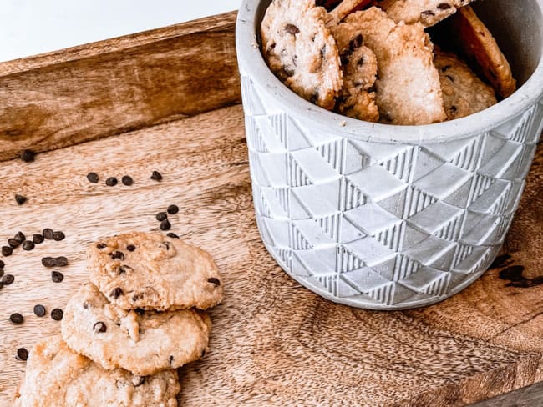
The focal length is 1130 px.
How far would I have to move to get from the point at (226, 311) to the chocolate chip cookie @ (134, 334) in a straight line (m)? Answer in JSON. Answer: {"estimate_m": 0.056}
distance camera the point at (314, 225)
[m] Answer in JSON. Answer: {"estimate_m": 0.469}
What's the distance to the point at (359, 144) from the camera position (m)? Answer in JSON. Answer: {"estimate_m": 0.425}
